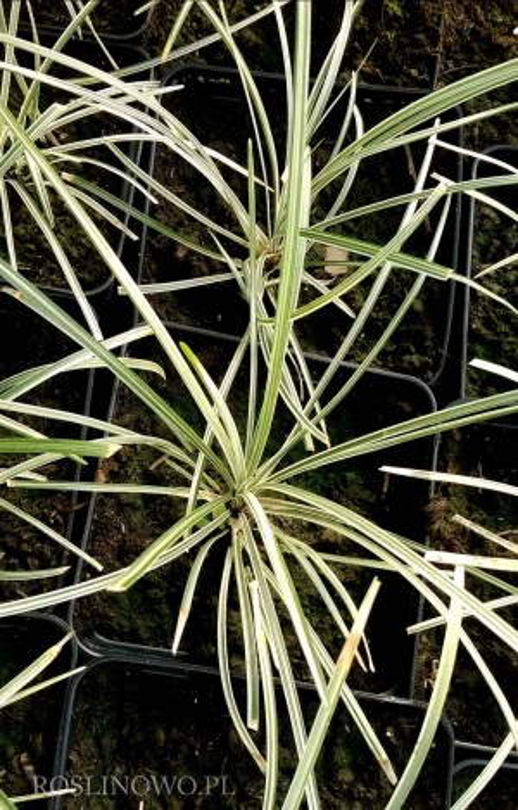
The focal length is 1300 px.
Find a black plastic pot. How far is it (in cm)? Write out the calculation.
Pixel: (156, 515)
Opposite edges: (80, 577), (432, 460)
Span in the image = √((432 - 80)² + (577 - 460)²) = 371 px
Physical span ≈ 9.5 cm
Depth = focal length · physical span / span in the image = 1300 · 9.5 / 371 = 33.3 cm
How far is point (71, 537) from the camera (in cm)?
32.5
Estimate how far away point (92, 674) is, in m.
0.319
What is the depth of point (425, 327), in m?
0.360
